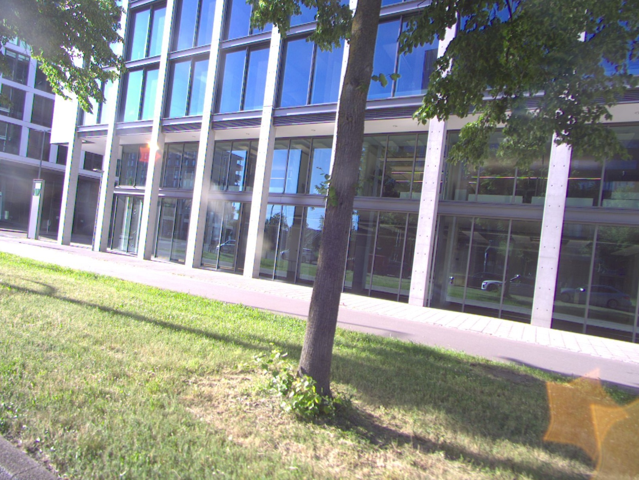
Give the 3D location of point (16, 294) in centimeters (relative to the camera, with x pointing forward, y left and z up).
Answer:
(677, 539, -93)

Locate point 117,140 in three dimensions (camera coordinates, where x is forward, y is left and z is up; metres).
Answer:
(23.32, 12.15, 5.73)

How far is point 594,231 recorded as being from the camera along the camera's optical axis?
43.5 ft

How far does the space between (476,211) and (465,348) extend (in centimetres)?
801

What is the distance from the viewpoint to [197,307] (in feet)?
29.0

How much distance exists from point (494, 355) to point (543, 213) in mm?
8042

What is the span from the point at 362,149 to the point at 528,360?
20.4 feet

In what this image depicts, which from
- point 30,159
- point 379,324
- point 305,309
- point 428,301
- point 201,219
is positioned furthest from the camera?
point 30,159

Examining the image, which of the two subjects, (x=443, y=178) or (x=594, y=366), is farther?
(x=443, y=178)

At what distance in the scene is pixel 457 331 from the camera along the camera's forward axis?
32.5 feet

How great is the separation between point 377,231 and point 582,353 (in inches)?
353

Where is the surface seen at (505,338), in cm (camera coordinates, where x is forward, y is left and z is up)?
(978, -453, -231)

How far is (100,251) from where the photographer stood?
23.0m

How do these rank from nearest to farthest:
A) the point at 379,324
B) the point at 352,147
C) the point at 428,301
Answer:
the point at 352,147
the point at 379,324
the point at 428,301

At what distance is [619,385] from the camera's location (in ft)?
21.8

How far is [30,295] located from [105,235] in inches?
707

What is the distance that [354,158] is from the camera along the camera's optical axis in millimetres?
3565

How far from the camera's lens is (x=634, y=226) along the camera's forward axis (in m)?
12.8

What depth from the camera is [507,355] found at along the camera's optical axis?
7.86 meters

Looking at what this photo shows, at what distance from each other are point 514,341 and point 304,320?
495 centimetres

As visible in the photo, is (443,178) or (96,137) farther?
(96,137)

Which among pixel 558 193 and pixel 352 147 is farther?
pixel 558 193

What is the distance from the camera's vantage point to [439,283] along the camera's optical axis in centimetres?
1695
